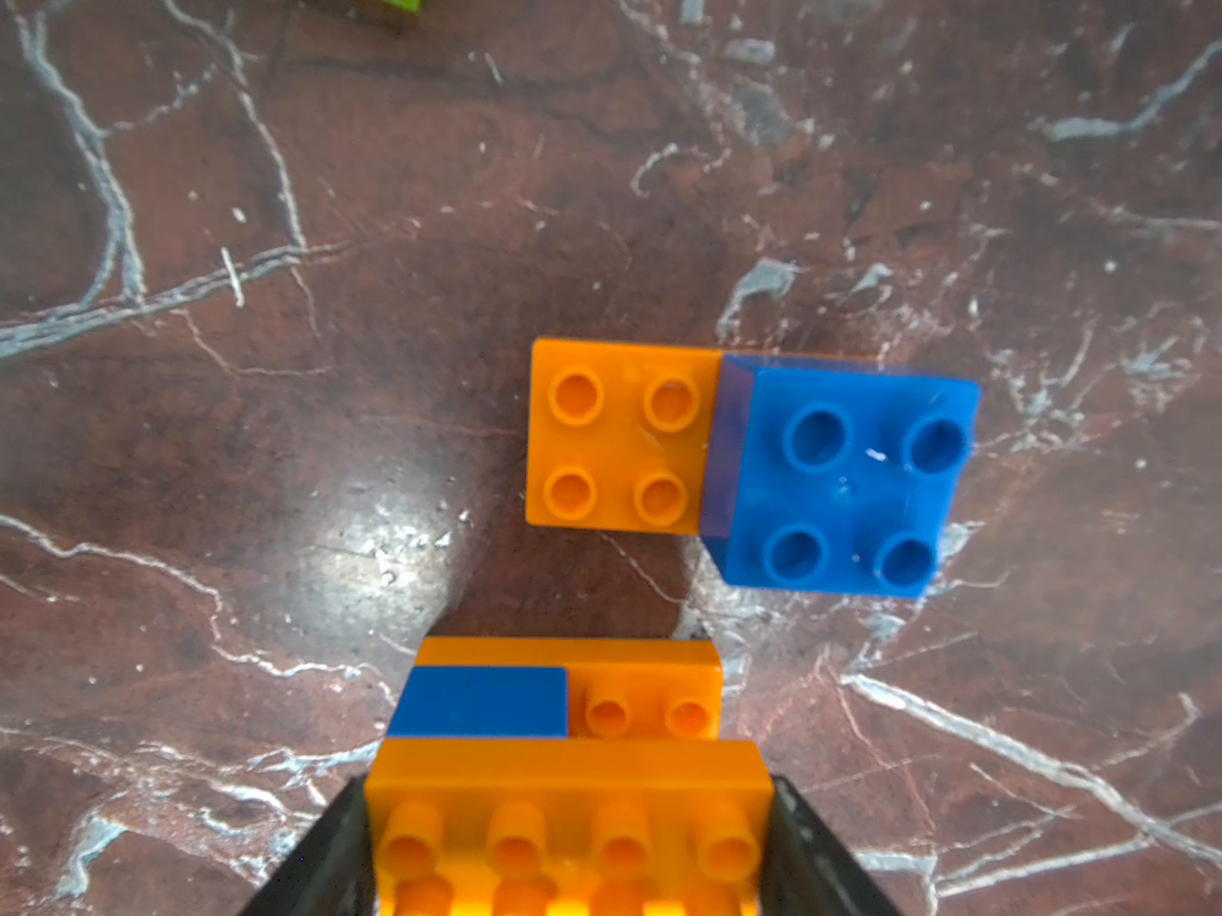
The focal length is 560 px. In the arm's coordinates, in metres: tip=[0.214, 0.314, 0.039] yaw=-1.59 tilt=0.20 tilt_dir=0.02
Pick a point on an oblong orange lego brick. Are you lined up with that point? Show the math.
Oblong orange lego brick: pixel (640, 685)
Spot straight below the gripper: (567, 803)
Gap right in the picture ≈ 0.014 m
Gap up in the picture ≈ 0.008 m
Picture right, in the arm's axes = (cos(yaw), sin(yaw)) = (cos(-1.59), sin(-1.59)) = (-0.019, -1.000)
Picture up, in the arm's axes = (-sin(yaw), cos(yaw)) = (1.000, -0.019)
Move = gap right * picture right + gap up * picture up = 0.014 * (-0.019, -1.000) + 0.008 * (1.000, -0.019) = (0.008, -0.014) m
Goal = tip + move = (0.214, 0.314) + (0.008, -0.014) = (0.222, 0.300) m
Length of the move = sqrt(0.008^2 + (-0.014)^2) = 0.016 m
Lined up (within 0.02 m)? 0.016 < 0.02, so yes
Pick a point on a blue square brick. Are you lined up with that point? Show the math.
Blue square brick: pixel (458, 702)
Spot straight below the gripper: (567, 803)
Gap right in the picture ≈ -0.020 m
Gap up in the picture ≈ 0.012 m
Picture right, in the arm's axes = (cos(yaw), sin(yaw)) = (cos(-1.59), sin(-1.59)) = (-0.019, -1.000)
Picture up, in the arm's axes = (-sin(yaw), cos(yaw)) = (1.000, -0.019)
Move = gap right * picture right + gap up * picture up = -0.020 * (-0.019, -1.000) + 0.012 * (1.000, -0.019) = (0.012, 0.020) m
Goal = tip + move = (0.214, 0.314) + (0.012, 0.020) = (0.226, 0.334) m
Length of the move = sqrt(0.012^2 + 0.020^2) = 0.023 m
Lined up (within 0.02 m)? 0.023 >= 0.02, so no
